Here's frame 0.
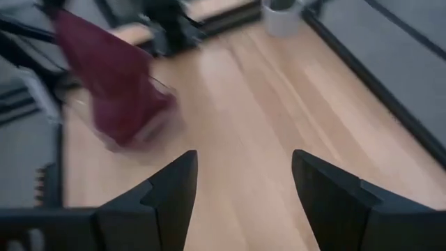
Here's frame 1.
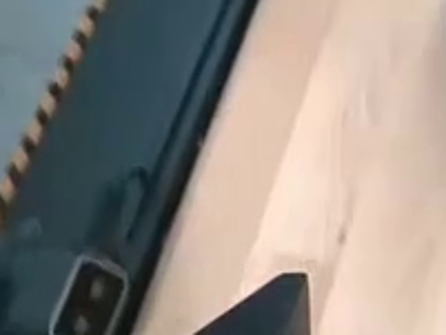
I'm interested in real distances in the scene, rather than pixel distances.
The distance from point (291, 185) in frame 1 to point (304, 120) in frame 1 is 1.6 inches.
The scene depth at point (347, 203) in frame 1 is 15.1 inches.
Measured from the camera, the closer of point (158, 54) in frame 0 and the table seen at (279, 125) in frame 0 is the table seen at (279, 125) in frame 0.
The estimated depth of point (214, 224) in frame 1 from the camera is 15.9 inches.
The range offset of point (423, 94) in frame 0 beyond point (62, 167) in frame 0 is 35.7 inches.
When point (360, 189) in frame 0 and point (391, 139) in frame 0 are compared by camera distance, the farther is point (391, 139) in frame 0.
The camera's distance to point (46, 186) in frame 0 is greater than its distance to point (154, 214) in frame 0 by 17.3 inches.
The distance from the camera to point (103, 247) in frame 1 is 14.9 inches.
